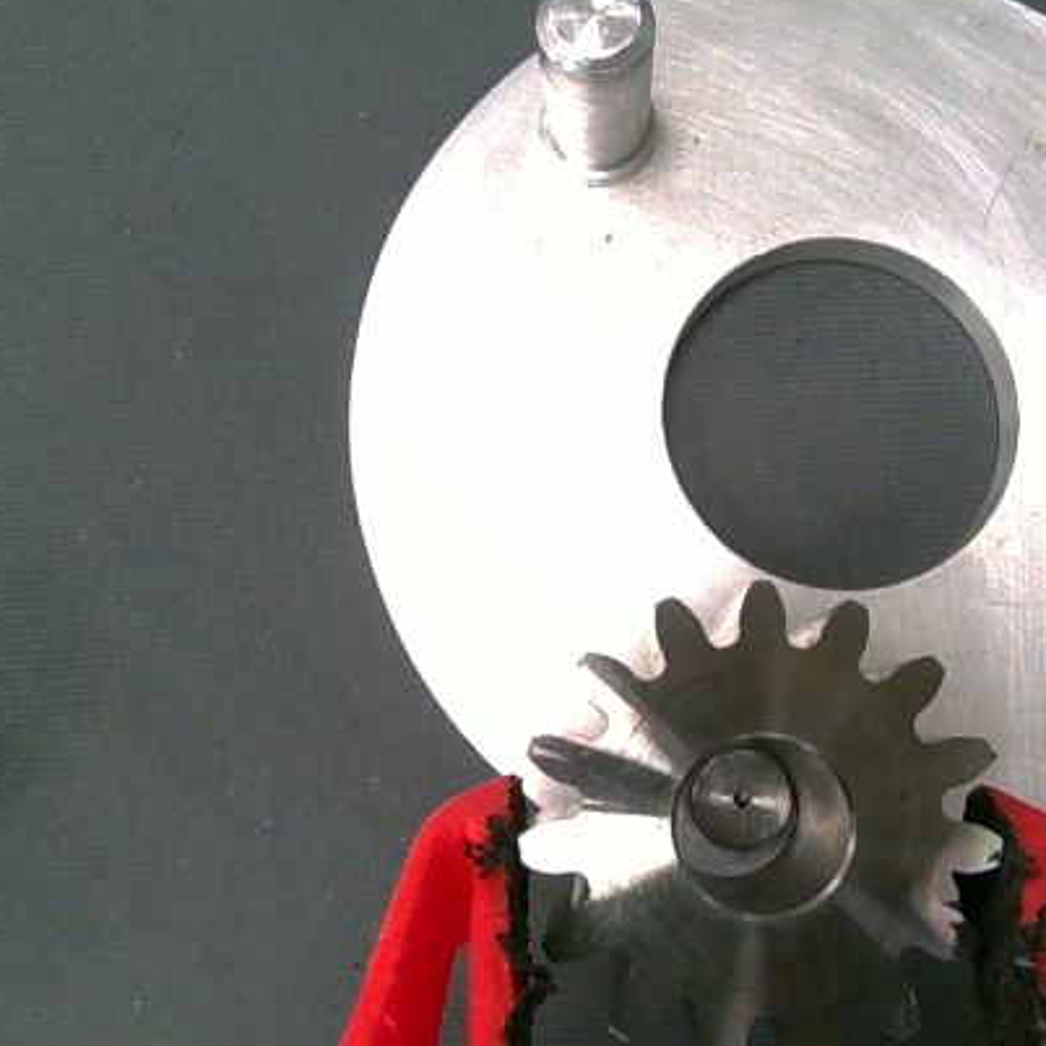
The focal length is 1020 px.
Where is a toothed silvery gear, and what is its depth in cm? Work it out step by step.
Location: (753, 833)
Endpoints: (669, 1002), (856, 604)
Size in the image = √((856 − 669)² + (1002 − 604)²) = 440 px
Physical size ≈ 3.8 cm
Distance from the camera = focal length × physical size / size in the image = 1020 × 3.8 / 440 = 8.8 cm
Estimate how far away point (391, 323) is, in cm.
13.8
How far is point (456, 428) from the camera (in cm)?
13.7
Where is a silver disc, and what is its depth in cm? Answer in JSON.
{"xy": [904, 123], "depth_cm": 14.4}
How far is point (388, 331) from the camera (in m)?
0.138
